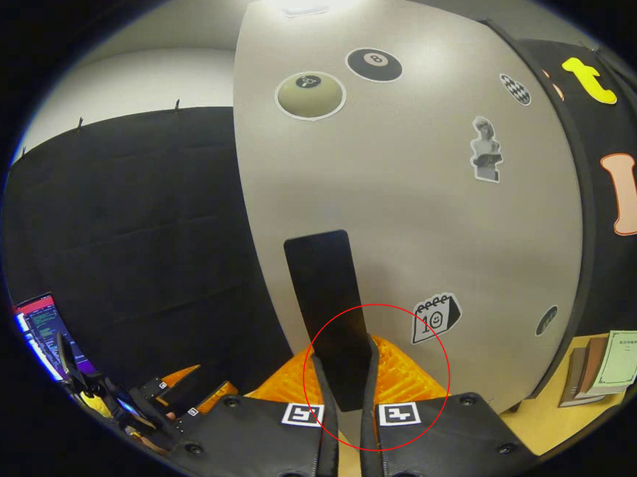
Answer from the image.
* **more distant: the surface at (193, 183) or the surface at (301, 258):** The surface at (193, 183)
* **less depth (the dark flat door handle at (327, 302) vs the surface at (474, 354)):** The dark flat door handle at (327, 302)
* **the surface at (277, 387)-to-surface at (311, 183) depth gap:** 6.1 cm
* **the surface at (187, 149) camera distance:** 41.4 cm
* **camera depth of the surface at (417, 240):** 15.1 cm
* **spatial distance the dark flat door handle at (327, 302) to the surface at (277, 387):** 5.3 cm
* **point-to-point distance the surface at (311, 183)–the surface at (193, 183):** 38.8 cm
